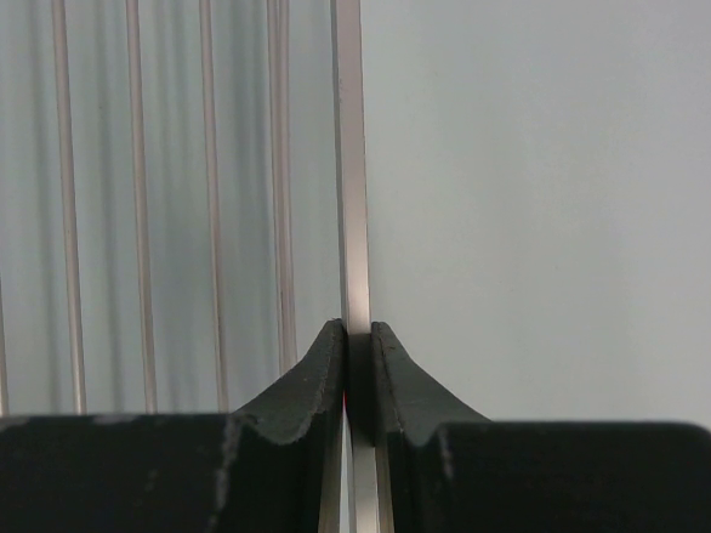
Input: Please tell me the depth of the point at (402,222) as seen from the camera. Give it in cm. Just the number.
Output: 22.5
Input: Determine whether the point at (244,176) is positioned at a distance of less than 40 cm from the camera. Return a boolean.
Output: true
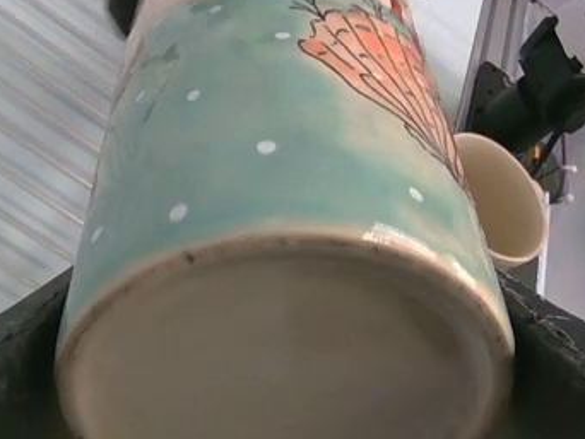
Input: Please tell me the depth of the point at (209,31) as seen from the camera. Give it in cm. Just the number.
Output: 13.0
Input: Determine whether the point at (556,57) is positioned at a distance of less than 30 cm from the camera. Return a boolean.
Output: false
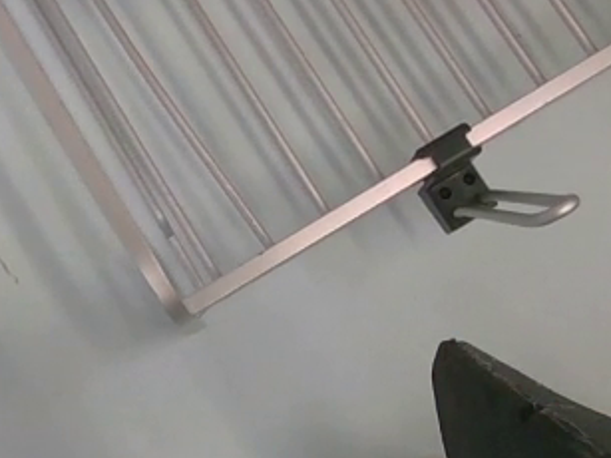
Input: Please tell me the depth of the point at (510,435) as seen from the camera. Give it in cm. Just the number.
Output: 10.8
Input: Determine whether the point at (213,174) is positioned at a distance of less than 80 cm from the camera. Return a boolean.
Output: true
